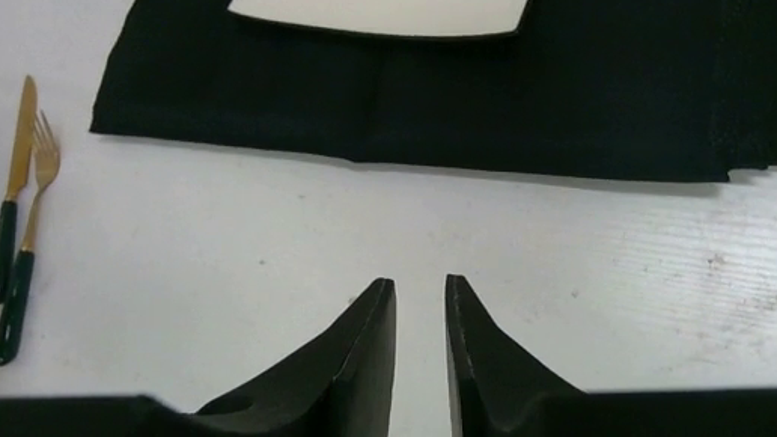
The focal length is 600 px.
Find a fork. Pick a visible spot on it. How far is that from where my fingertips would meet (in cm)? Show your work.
Where the fingertips would meet: at (420, 289), depth ≈ 14.9 cm
Fork: at (44, 143), depth ≈ 46.7 cm
Forward = object depth − fingertip depth = 46.7 − 14.9 = 31.8 cm
Right of the fingertips ≈ -30.9 cm
Down from the fingertips ≈ -7.4 cm
Total distance = √(forward² + right² + down²) = √(31.8² + (-30.9)² + (-7.4)²) = 45.0 cm
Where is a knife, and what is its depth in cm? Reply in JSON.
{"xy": [5, 244], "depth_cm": 44.4}
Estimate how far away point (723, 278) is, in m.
0.29
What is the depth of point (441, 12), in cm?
36.0
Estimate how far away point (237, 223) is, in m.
0.39
